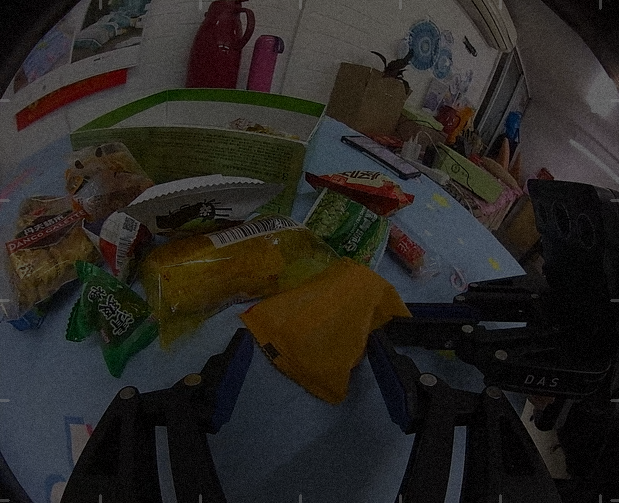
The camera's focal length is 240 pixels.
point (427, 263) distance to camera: 17.9 centimetres
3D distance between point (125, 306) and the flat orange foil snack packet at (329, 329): 10.1 centimetres
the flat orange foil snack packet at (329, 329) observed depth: 11.4 centimetres
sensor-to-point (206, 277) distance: 10.3 centimetres
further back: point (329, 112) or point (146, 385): Point (329, 112)
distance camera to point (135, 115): 21.7 centimetres
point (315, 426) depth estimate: 9.9 centimetres
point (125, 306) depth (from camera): 8.7 centimetres
